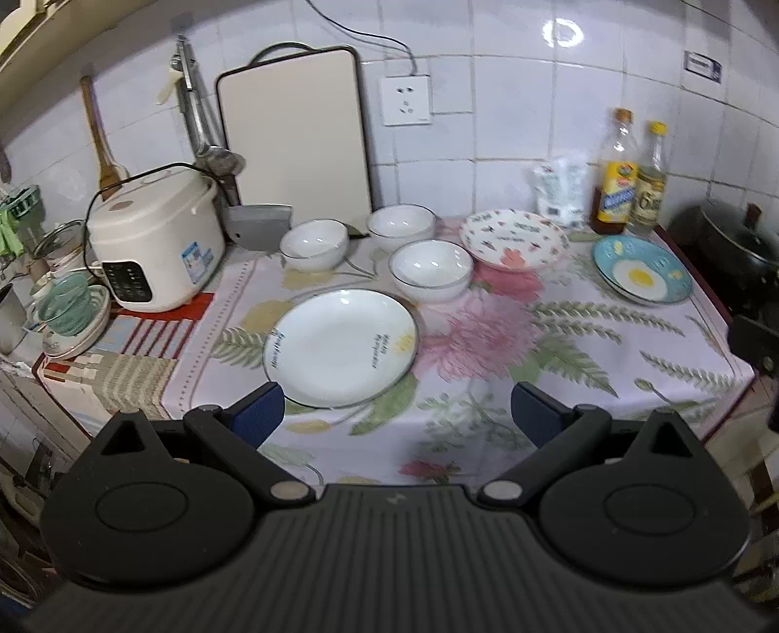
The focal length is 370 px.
In reality, the white plate @ 342,345 is 21 centimeters wide.
Between the cutting board and the white plate @ 342,345, the nearer to the camera turns out to be the white plate.
